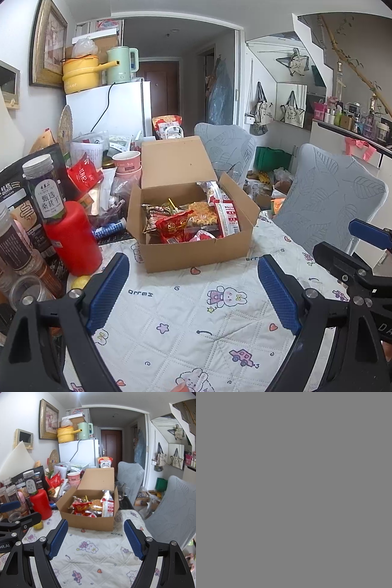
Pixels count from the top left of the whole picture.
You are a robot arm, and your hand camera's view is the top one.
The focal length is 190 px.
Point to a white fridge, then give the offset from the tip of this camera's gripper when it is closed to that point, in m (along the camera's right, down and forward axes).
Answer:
(114,105), offset (-0.453, -0.556, 0.760)

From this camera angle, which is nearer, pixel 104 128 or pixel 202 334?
pixel 202 334

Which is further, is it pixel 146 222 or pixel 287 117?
pixel 287 117

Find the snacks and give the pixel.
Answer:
[189,220]

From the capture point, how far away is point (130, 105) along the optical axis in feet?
3.050

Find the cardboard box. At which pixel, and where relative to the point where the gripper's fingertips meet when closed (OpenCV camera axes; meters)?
(192,250), offset (-0.002, 0.065, 0.217)

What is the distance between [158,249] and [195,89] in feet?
10.966

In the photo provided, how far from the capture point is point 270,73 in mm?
1802

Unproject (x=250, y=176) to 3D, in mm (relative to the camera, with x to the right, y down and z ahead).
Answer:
(702, -251, 2289)

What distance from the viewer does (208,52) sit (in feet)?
7.445

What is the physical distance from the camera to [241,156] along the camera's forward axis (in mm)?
746

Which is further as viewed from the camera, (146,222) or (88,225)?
(146,222)

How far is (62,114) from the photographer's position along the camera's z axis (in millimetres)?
491

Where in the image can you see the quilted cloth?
[192, 325]

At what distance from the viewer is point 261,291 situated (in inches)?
12.57

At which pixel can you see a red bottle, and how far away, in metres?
[71, 238], 0.288 metres

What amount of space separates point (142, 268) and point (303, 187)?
0.693m

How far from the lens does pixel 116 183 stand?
0.466 meters

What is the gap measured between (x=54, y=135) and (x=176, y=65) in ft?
11.379

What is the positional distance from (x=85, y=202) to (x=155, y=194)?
0.665ft

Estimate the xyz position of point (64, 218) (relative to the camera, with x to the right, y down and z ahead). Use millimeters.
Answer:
(-242, 38, 279)

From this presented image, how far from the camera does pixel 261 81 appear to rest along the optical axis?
5.923 ft
